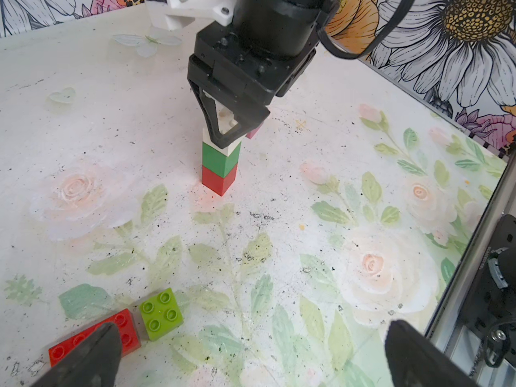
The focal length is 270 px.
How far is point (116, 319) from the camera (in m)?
0.24
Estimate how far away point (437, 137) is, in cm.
48.5
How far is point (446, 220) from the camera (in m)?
0.39
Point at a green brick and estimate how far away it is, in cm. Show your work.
Location: (160, 312)
Opposite edges: (152, 297), (169, 331)
Apparent span = √((169 - 152)² + (331 - 297)²) = 38 px
Actual span ≈ 3.2 cm
Depth = focal length · actual span / apparent span = 270 · 3.2 / 38 = 22.7 cm
